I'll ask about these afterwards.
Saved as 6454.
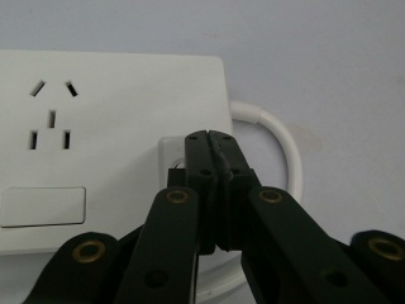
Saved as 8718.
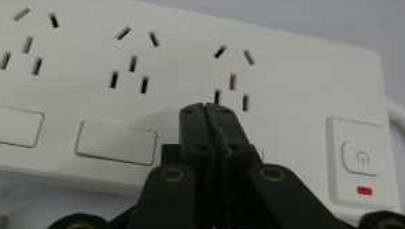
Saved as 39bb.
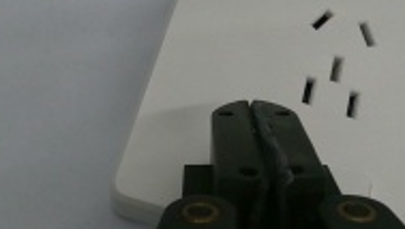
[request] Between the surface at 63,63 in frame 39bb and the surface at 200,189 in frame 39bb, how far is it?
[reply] 8.3 centimeters.
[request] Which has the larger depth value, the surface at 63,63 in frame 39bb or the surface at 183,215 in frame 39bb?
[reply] The surface at 63,63 in frame 39bb.
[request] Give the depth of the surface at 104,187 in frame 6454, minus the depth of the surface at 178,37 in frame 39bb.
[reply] -2.5 centimeters.
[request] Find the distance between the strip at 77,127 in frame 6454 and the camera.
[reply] 11.0 centimeters.
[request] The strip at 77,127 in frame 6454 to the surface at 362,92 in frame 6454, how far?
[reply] 16.2 centimeters.
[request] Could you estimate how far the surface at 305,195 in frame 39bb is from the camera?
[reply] 7.7 centimeters.
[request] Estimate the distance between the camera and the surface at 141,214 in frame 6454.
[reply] 10.4 centimeters.
